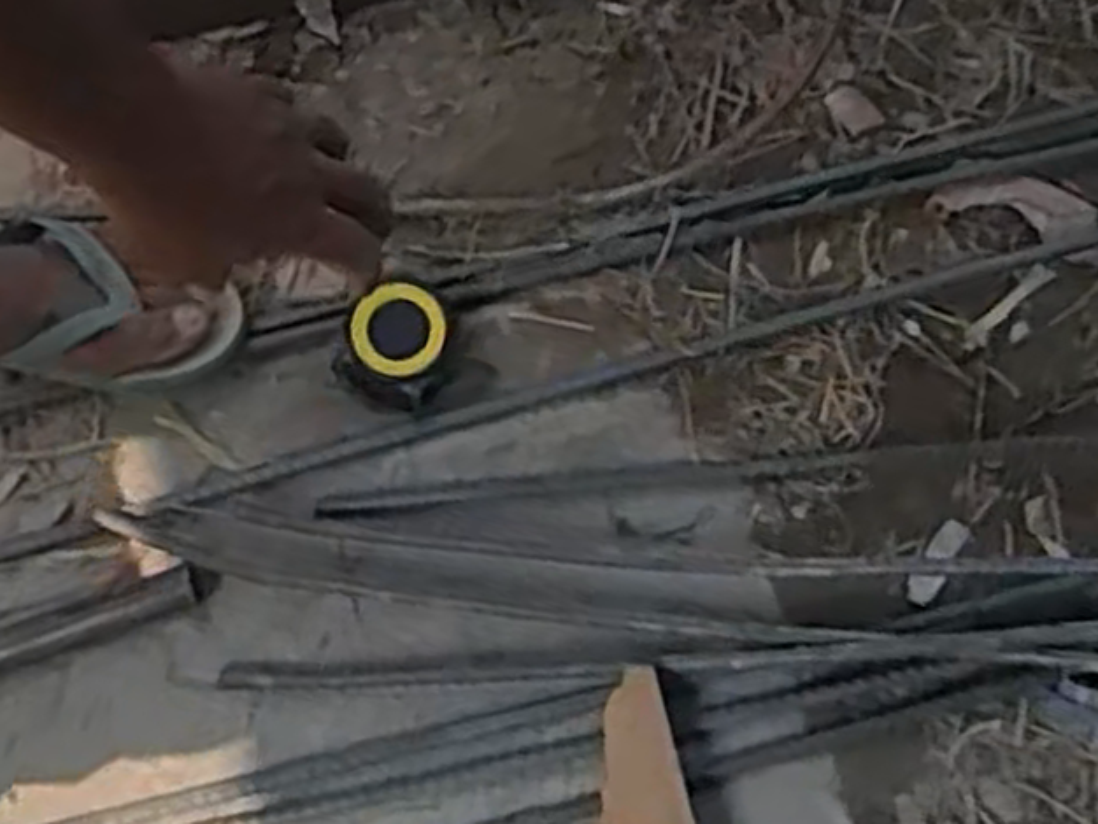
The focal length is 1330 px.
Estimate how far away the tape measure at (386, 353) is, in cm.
82.6
